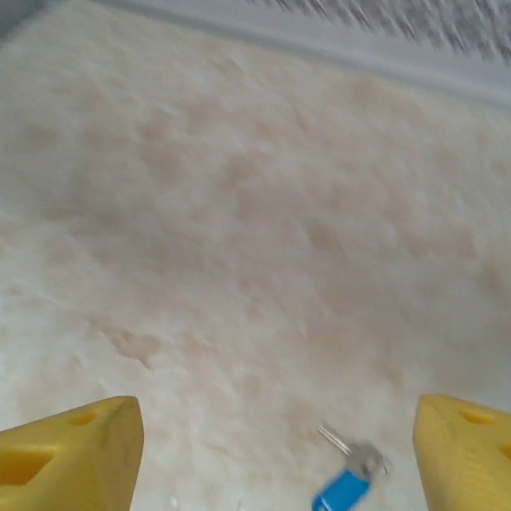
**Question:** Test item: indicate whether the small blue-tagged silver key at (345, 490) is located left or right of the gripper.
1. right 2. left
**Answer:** 1

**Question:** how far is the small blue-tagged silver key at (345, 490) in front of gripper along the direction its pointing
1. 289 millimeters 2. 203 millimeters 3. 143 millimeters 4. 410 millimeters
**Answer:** 3

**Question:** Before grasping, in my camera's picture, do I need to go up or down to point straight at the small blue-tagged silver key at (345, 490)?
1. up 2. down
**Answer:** 2

